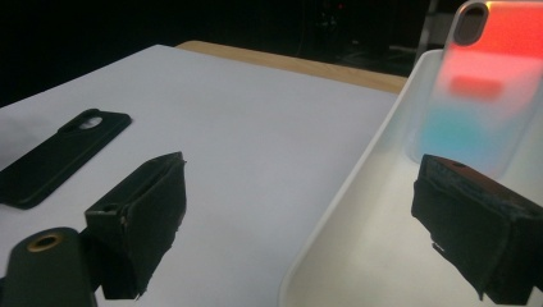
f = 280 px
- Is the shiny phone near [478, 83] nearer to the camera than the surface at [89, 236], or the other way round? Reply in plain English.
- That's the surface at [89, 236].
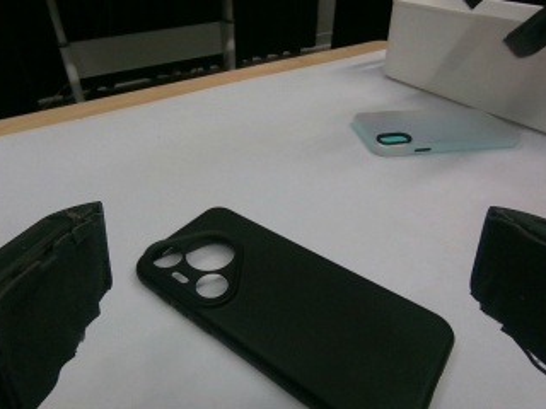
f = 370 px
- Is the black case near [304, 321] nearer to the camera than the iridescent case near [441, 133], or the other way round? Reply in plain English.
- That's the black case.
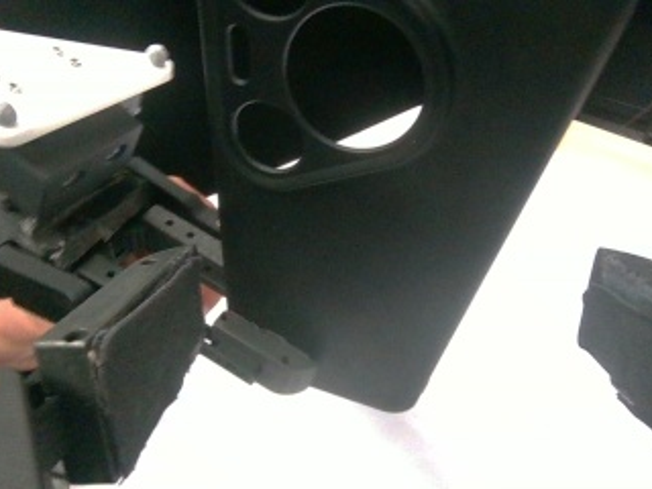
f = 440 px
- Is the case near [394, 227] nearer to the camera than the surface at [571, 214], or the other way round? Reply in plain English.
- That's the case near [394, 227].
